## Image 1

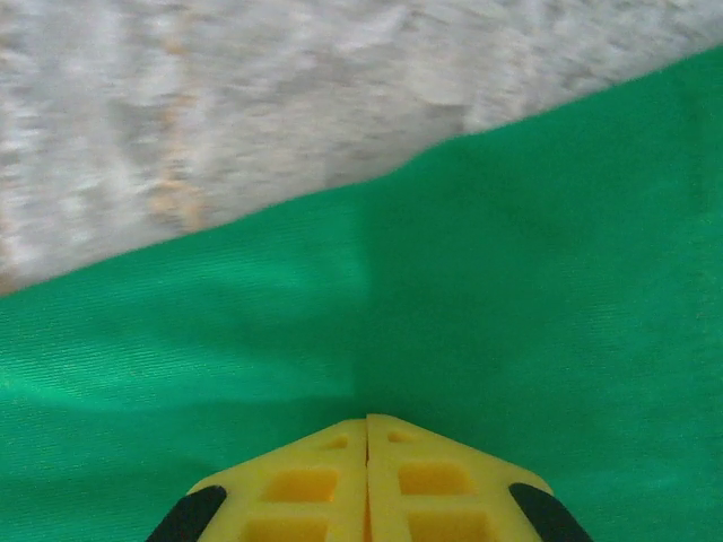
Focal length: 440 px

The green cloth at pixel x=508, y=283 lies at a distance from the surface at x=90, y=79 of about 9.1 cm.
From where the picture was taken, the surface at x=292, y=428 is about 9.2 cm away.
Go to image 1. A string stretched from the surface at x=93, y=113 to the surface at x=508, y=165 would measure 8.2 cm.
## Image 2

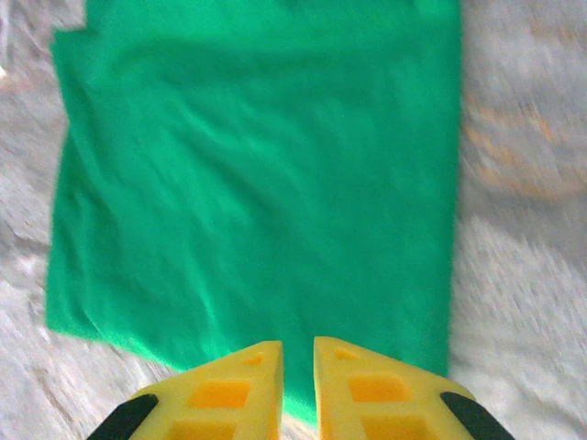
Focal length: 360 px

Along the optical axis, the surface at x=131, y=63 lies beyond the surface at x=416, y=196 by 7.4 cm.
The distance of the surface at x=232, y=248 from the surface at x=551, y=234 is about 13.1 cm.
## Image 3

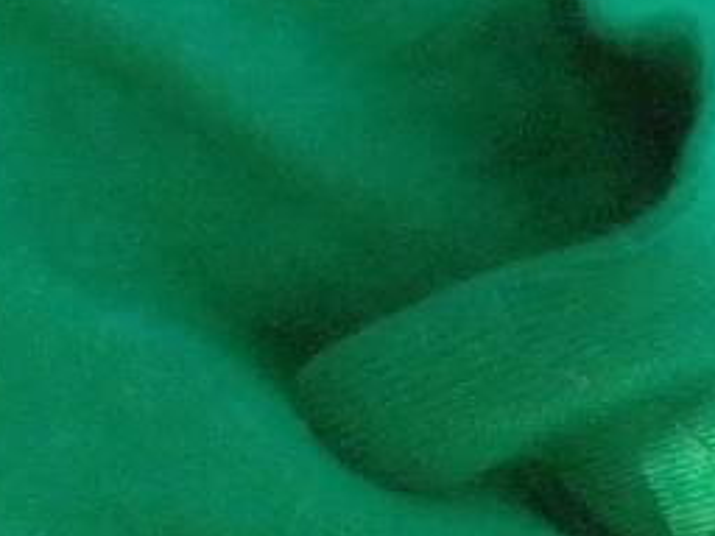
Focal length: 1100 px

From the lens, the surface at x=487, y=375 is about 8.2 cm away.
